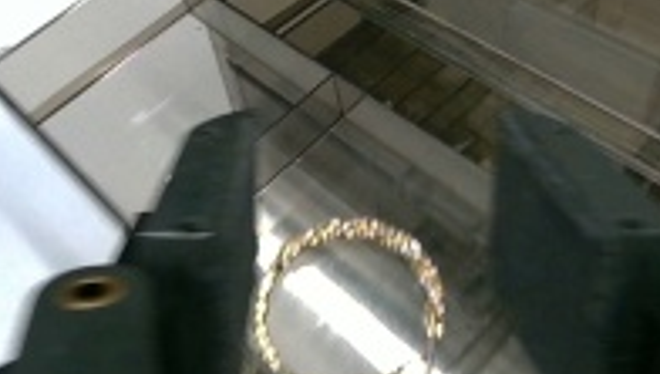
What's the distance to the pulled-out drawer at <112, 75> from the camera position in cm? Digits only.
23.1
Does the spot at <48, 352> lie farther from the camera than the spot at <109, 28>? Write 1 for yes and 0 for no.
0
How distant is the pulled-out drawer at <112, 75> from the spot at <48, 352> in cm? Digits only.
18.1
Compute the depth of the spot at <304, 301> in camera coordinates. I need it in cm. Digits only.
25.3
